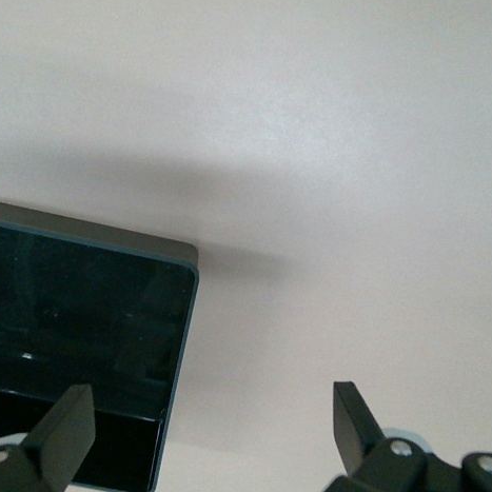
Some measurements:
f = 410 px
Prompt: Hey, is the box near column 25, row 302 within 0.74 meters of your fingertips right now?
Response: Yes

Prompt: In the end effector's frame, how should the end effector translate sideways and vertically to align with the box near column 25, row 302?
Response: Left: 0.219 meters; down: 0.039 meters

